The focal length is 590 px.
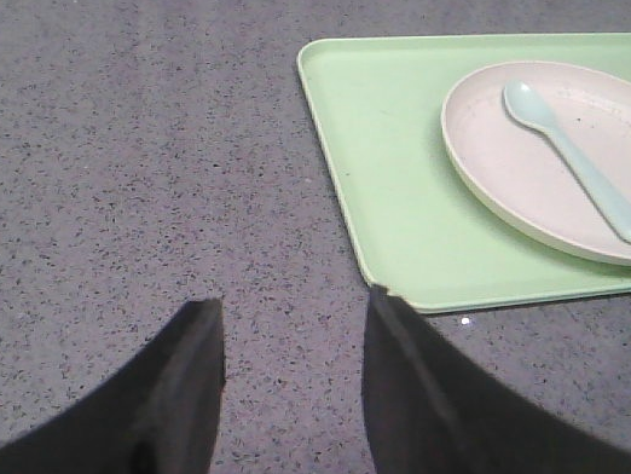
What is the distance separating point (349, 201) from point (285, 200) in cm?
4.2

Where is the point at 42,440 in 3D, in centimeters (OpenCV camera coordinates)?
(-3.1, 2.3, 6.9)

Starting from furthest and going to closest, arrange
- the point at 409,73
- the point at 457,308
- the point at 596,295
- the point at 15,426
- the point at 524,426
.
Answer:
the point at 409,73, the point at 596,295, the point at 457,308, the point at 15,426, the point at 524,426

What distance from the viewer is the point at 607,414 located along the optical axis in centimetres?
31.7

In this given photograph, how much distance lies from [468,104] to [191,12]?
10.12 inches

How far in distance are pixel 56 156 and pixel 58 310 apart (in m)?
0.12

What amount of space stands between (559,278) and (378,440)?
0.29 meters

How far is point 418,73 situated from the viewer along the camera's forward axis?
0.49 meters

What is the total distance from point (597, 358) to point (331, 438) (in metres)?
0.16

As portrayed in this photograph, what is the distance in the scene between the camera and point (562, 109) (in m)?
0.47

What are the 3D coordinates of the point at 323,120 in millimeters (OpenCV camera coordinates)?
(6, -87, 439)

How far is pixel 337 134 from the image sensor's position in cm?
43.1

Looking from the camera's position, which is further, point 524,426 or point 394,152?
point 394,152

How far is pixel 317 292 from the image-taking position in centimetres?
34.1

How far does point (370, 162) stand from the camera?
0.41 metres

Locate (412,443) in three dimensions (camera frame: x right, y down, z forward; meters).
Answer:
(0.014, 0.030, 0.090)

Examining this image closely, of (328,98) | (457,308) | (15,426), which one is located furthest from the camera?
(328,98)

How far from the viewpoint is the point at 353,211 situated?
15.12 inches

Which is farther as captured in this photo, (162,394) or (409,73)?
(409,73)

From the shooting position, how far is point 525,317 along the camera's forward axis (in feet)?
1.15

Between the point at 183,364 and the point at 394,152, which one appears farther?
the point at 394,152

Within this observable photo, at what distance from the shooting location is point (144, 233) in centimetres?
35.3

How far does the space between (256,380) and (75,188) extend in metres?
0.17
